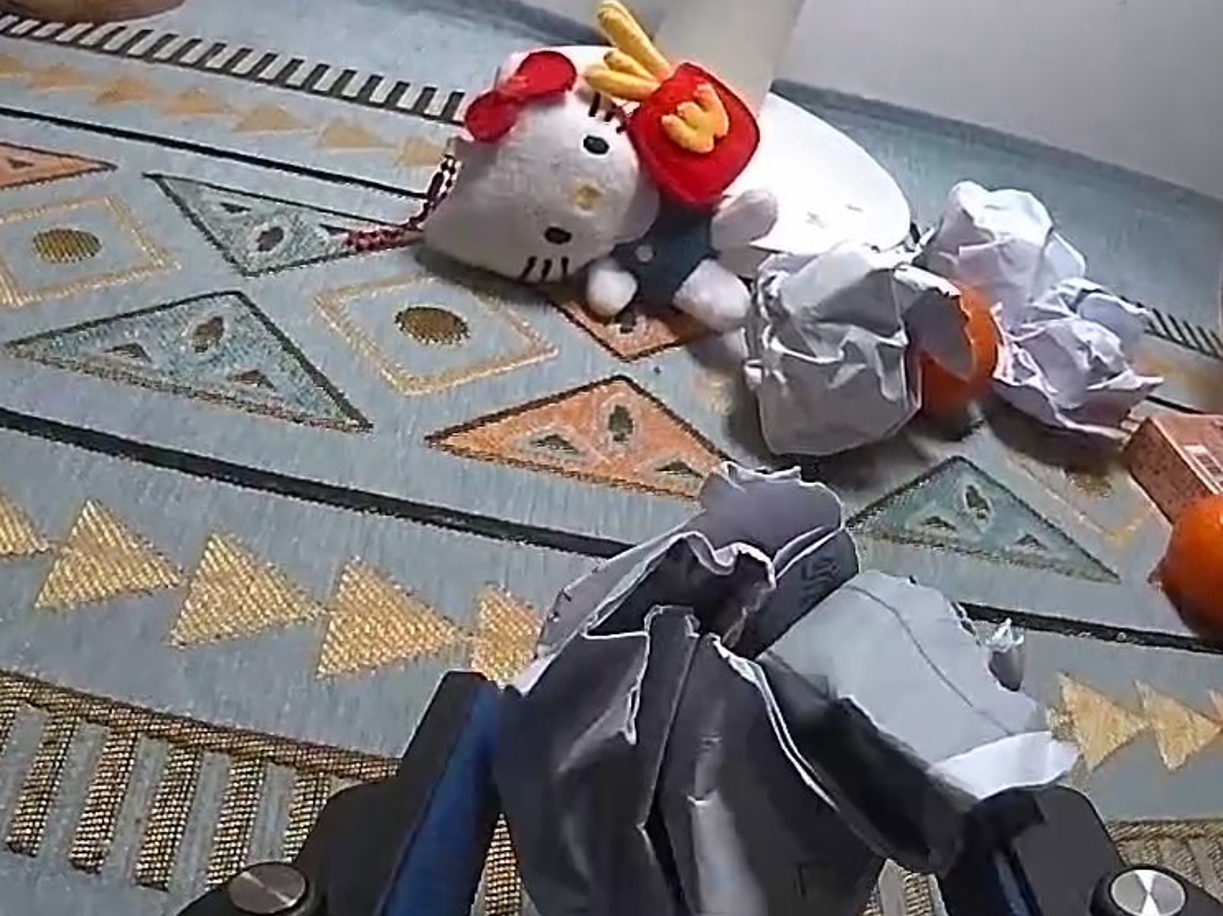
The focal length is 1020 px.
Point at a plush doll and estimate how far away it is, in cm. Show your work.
Position in the image: (604, 172)
Edge pixels: (467, 105), (773, 223)
Size in the image = √((773 - 467)² + (223 - 105)²) = 328 px
Physical size ≈ 8.8 cm
Depth = focal length · physical size / size in the image = 1020 · 8.8 / 328 = 27.4 cm
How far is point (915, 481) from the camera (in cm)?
26.9
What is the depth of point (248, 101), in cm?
30.6
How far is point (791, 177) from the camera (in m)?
0.359
